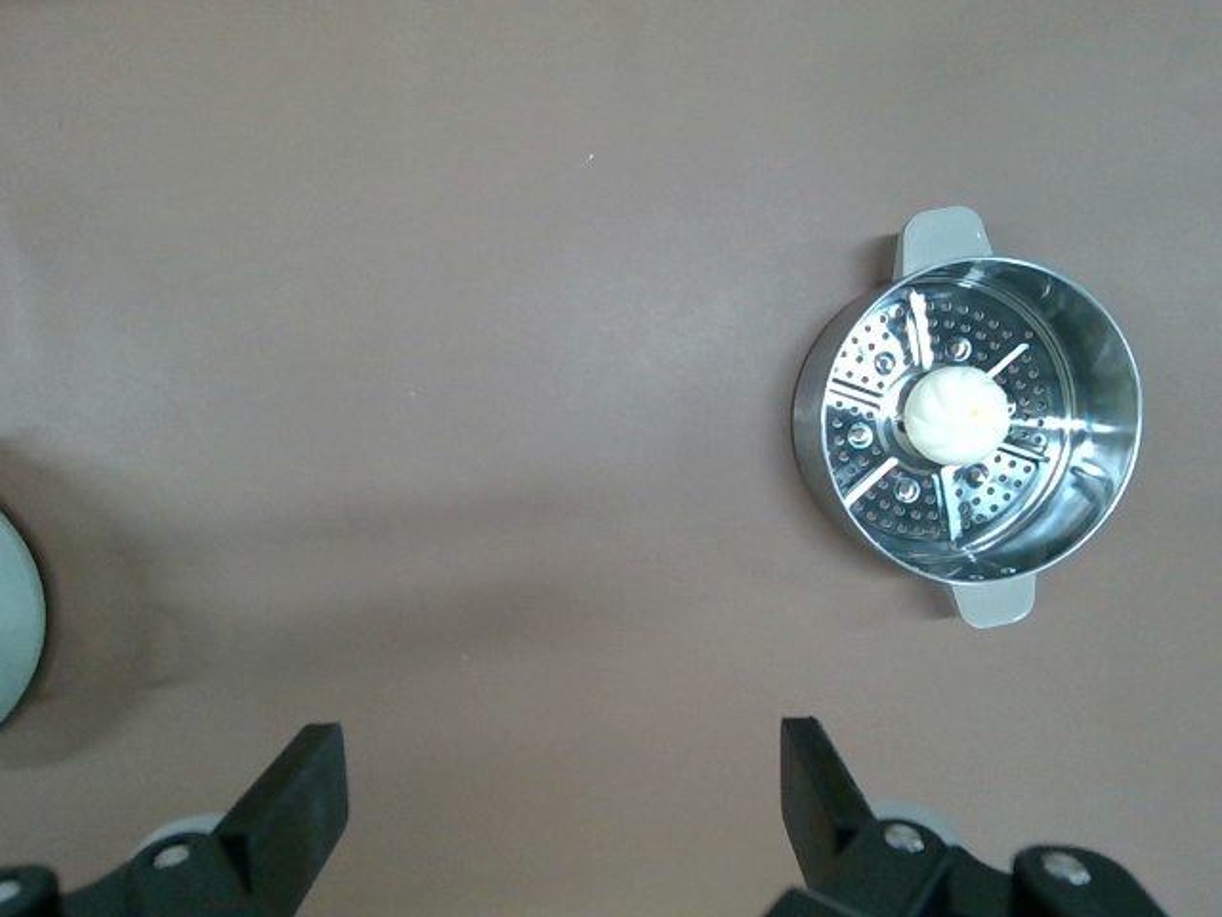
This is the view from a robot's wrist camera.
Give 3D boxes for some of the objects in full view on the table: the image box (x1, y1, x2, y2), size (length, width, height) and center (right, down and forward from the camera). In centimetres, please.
metal steamer pot: [792, 206, 1142, 627]; [25.1, 23.6, 6.9]; [27.0, -3.0, 56.7] cm

